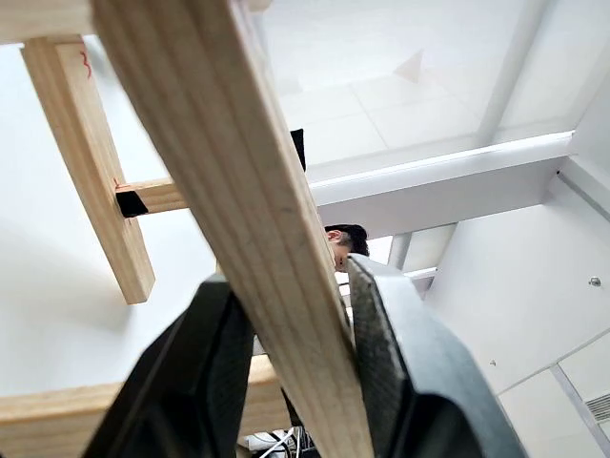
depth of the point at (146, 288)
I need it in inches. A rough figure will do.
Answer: 10 inches or so.
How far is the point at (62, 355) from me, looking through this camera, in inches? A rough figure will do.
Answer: Its depth is about 8 inches.
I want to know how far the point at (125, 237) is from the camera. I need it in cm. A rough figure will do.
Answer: Approximately 23 centimeters.
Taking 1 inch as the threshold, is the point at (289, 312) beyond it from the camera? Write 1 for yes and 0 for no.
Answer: 1
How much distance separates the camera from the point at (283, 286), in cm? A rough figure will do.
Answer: Close to 7 centimeters.
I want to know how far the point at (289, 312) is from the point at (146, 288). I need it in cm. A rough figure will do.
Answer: About 24 centimeters.
